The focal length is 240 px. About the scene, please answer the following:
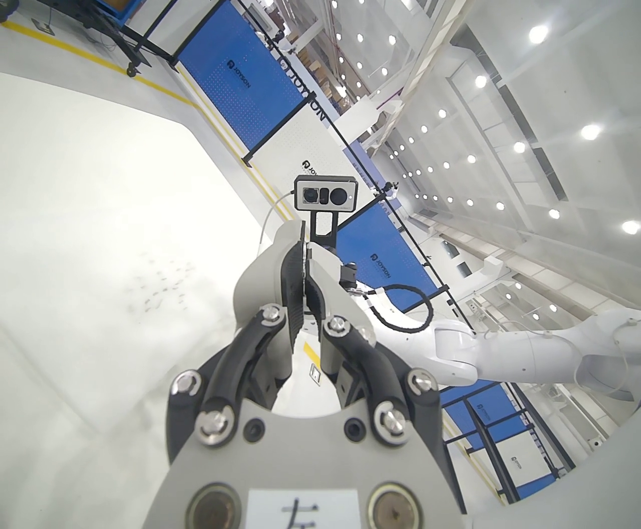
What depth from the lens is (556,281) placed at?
5.771 meters

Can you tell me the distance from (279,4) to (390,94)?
4068 mm

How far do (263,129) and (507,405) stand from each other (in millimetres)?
4968

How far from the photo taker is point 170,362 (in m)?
0.257

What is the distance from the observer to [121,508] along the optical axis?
0.528 feet

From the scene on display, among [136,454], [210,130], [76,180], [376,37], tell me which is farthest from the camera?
[376,37]

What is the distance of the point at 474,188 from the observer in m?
6.675

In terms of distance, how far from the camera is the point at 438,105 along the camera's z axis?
20.361ft

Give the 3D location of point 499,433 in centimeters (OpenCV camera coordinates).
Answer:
(317.4, 284.5, 378.7)

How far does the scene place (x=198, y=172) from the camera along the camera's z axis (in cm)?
53.2

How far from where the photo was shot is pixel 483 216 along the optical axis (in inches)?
276.25

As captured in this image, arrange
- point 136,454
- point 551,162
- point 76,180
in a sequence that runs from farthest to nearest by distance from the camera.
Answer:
point 551,162
point 76,180
point 136,454

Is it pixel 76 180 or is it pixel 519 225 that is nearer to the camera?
pixel 76 180

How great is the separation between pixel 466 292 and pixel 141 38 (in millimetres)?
7948

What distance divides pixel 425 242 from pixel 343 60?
593.2 cm

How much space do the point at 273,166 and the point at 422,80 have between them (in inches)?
231.10

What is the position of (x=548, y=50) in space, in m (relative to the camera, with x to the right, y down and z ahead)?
(3.968, -3.580, 3.445)

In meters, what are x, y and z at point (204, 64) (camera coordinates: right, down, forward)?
(-1.341, -2.493, 2.842)

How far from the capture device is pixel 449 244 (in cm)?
688.0

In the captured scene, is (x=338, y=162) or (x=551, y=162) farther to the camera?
(x=551, y=162)

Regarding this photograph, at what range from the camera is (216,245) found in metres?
0.440

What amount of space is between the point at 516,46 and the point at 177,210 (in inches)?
260.33

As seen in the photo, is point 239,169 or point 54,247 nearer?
point 54,247
